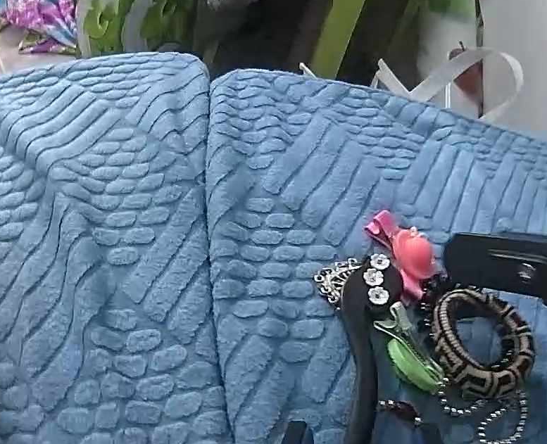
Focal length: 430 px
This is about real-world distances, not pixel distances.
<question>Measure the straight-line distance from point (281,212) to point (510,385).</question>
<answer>Approx. 4.8 inches.</answer>
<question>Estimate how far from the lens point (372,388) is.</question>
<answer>Approx. 5.4 inches.</answer>
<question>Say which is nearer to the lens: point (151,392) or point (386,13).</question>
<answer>Point (151,392).</answer>
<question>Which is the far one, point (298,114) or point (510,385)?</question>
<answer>Point (298,114).</answer>
